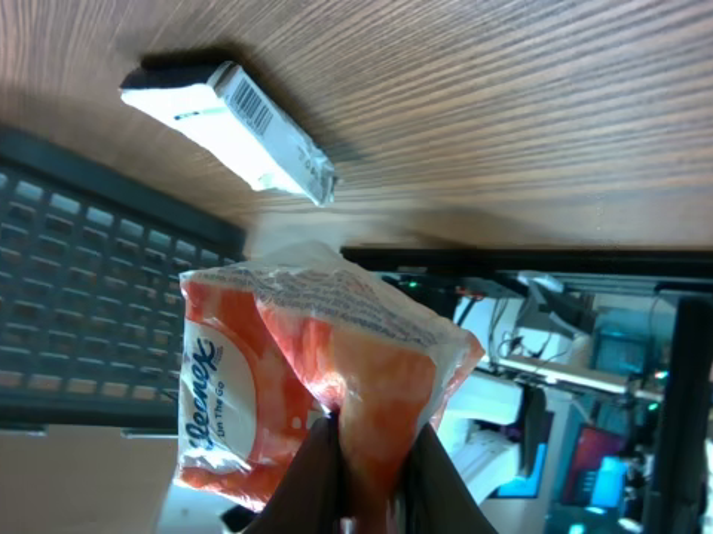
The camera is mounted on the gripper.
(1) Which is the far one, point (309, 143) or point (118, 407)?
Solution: Point (118, 407) is the farther one.
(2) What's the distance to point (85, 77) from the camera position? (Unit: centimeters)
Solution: Maybe 30.5 centimetres.
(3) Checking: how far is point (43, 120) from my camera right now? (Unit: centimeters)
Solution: It's 42.7 centimetres away.
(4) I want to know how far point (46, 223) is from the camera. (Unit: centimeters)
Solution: 49.4 centimetres.
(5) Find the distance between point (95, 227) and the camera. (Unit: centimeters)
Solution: It's roughly 53.1 centimetres from the lens.
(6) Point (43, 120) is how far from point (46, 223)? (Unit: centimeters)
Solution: It's about 11.4 centimetres.
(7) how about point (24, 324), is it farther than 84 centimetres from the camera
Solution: No.
